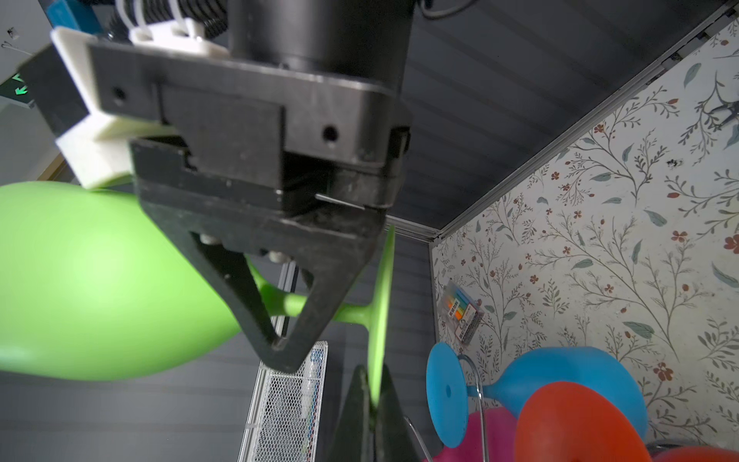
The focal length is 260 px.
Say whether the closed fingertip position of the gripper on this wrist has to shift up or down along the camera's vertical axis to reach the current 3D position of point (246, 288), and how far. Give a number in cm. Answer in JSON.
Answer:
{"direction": "up", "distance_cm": 3.1}

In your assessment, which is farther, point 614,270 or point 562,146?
point 562,146

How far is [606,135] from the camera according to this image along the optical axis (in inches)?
17.63

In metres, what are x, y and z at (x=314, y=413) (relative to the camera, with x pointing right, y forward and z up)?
(-0.104, 0.485, -0.318)

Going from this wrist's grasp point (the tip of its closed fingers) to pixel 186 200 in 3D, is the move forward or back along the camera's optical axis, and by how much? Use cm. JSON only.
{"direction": "back", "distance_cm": 1.7}

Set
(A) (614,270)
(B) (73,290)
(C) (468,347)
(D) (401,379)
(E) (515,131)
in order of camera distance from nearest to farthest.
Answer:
1. (B) (73,290)
2. (A) (614,270)
3. (E) (515,131)
4. (C) (468,347)
5. (D) (401,379)

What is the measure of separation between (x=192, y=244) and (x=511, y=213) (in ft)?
2.117

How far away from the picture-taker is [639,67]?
17.96 inches

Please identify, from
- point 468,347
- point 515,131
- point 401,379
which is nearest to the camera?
point 515,131

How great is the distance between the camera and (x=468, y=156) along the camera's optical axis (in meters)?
0.640

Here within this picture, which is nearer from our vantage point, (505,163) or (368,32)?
(368,32)

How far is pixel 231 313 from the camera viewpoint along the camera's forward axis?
0.109 metres

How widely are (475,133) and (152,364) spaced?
0.634 m

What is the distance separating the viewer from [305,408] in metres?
0.499

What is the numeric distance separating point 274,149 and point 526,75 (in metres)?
0.573

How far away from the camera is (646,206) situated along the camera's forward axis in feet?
1.239

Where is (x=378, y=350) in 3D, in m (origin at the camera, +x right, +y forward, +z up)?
(0.003, 0.080, -0.034)

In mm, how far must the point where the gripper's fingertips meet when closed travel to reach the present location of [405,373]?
693

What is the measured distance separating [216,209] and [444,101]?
0.542 m

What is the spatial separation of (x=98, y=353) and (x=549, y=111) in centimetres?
69.7

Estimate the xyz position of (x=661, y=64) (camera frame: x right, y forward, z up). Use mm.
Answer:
(475, 422, 254)

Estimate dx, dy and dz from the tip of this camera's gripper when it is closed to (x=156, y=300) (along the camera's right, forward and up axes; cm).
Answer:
(-7.8, 0.2, 2.7)

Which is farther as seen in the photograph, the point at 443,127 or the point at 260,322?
the point at 443,127

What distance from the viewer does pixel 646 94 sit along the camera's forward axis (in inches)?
15.97

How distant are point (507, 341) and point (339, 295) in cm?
58.0

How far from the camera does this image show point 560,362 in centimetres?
24.2

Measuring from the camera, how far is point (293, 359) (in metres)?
0.109
